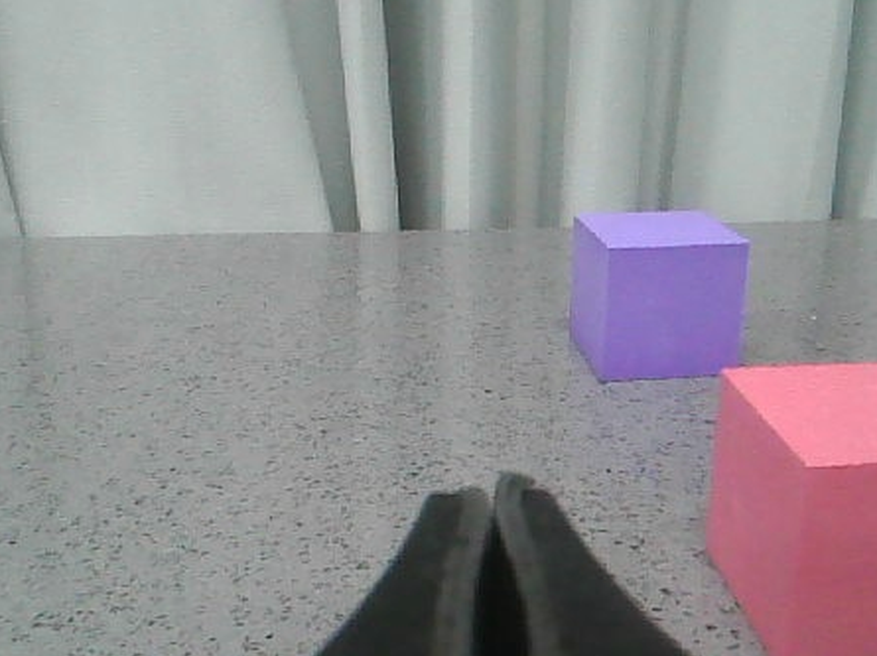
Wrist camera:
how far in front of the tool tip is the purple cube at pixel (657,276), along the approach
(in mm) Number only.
288
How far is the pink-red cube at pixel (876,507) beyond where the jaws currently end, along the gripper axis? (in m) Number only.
0.104
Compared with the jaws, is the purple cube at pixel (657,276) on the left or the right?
right
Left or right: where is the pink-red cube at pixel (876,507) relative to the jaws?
right
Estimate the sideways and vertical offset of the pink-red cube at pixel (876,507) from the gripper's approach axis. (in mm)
right by 94, down by 48
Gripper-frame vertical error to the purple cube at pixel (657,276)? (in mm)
down by 47
